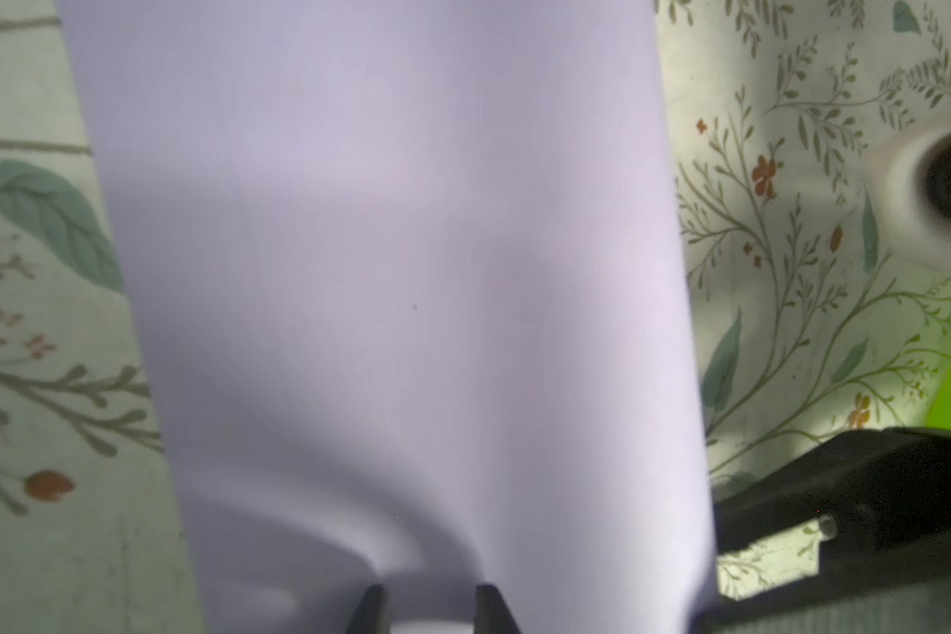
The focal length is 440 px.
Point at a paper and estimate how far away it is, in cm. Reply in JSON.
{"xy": [413, 275], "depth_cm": 8.8}
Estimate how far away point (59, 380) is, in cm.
7.3
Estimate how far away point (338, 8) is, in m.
0.08
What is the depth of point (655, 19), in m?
0.12
